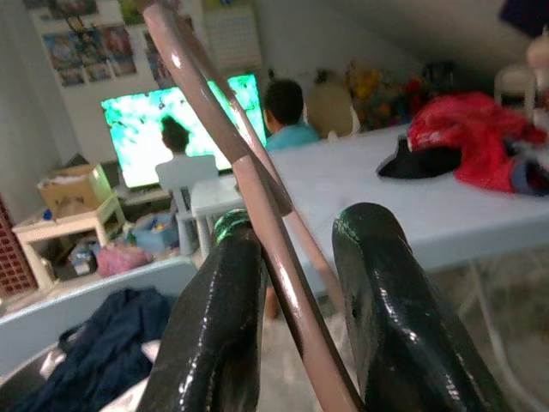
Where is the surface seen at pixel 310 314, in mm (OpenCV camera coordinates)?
(7, 24, 75)

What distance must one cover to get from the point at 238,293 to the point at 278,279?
0.057ft

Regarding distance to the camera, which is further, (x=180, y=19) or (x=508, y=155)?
(x=508, y=155)

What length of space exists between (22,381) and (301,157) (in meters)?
0.72

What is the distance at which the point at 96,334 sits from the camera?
0.55m

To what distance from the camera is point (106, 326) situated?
0.56m

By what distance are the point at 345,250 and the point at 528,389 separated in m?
1.30

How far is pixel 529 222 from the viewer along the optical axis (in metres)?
0.40

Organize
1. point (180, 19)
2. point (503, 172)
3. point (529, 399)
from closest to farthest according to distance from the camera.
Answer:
point (180, 19) < point (503, 172) < point (529, 399)

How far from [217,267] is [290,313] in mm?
20

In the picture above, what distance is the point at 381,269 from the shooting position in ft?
0.21

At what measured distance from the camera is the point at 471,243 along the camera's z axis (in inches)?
15.71

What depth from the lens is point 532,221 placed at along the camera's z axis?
0.40 meters

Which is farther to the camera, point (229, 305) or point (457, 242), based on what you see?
point (457, 242)

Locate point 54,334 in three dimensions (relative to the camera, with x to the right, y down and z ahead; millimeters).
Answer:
(-399, 231, 618)

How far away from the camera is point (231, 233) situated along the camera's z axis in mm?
81

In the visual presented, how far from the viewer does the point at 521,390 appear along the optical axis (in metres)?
0.92
